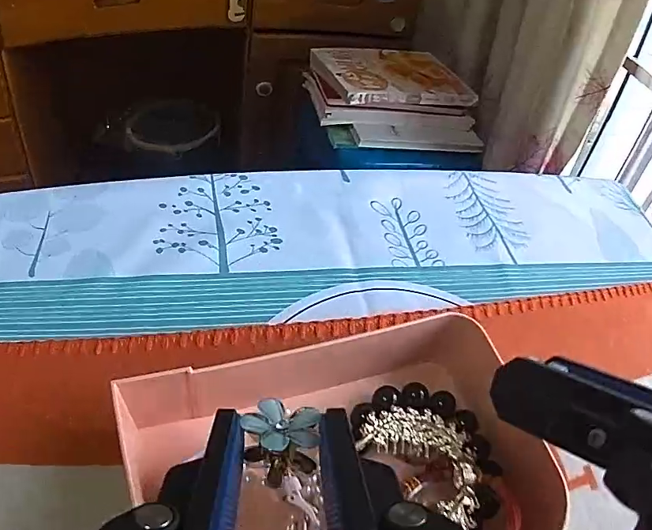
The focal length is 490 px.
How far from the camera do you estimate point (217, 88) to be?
1209mm

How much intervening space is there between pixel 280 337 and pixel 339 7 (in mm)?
803

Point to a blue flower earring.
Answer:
(280, 426)

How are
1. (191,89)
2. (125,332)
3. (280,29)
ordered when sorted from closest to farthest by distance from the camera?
1. (125,332)
2. (280,29)
3. (191,89)

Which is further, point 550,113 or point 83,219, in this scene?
point 550,113

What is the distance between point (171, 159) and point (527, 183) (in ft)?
2.88

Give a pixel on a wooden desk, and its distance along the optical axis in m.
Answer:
[138, 0], 0.750 m

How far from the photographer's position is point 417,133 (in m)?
0.76

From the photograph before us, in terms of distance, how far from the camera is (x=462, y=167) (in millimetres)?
789

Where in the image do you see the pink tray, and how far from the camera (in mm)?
[154, 419], 212 mm

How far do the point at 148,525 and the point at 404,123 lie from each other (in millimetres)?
757

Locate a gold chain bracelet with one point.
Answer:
[414,434]

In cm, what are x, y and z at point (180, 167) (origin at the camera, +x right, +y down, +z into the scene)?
(-33.9, -23.4, 109.1)

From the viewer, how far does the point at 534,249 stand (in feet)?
1.17

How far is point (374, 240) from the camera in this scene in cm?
33.5

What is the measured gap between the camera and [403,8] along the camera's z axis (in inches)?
34.76

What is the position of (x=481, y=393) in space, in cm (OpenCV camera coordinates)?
(8.0, 6.5, 23.4)

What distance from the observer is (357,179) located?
1.245 feet

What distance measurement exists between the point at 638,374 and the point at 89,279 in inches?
14.86

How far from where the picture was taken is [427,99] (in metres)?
0.73

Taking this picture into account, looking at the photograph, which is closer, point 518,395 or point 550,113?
point 518,395
